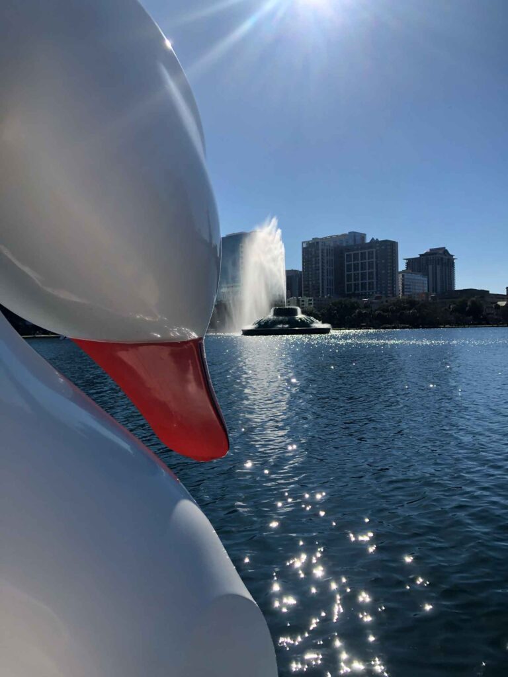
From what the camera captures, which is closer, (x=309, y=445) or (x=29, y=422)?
(x=29, y=422)

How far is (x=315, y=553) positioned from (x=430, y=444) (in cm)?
543

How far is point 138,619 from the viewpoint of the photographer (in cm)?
125

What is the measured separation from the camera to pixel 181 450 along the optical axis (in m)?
1.60

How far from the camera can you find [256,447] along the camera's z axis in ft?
34.0

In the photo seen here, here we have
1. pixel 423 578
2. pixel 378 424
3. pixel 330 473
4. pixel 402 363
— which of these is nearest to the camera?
pixel 423 578

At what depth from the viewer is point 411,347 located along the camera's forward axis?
143ft

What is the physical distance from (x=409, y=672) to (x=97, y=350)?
363 centimetres

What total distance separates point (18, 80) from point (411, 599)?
16.4ft

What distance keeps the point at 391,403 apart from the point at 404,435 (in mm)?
4442

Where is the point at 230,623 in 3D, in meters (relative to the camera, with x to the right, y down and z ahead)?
(-0.06, 0.75, 1.41)

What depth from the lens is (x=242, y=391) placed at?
19.1m

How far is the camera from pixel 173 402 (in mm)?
1564

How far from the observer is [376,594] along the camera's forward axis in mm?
4867

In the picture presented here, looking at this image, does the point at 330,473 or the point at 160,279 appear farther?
the point at 330,473

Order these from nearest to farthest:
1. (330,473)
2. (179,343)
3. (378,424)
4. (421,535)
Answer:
(179,343) → (421,535) → (330,473) → (378,424)

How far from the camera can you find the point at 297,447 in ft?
33.9

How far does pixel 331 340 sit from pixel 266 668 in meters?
56.0

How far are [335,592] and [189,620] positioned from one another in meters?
4.04

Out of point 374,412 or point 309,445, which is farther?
point 374,412

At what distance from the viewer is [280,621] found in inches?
177

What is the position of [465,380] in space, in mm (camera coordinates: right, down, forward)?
(8256, 1641, 20875)

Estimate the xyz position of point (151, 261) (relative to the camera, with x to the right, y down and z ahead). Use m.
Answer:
(-0.25, -0.19, 1.33)
